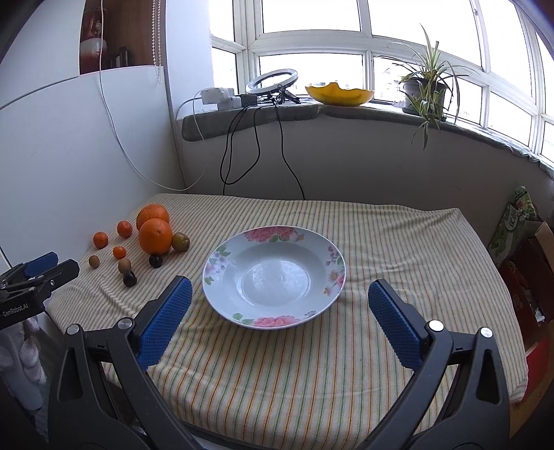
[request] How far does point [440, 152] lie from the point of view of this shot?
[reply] Roughly 43.9 cm.
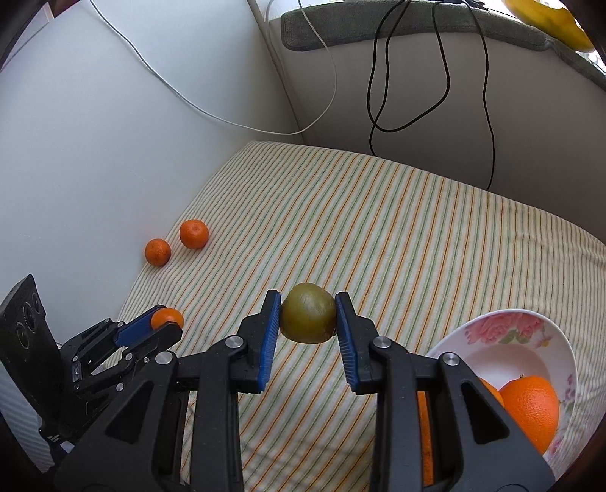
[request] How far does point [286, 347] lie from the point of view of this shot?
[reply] Roughly 18.2 cm.
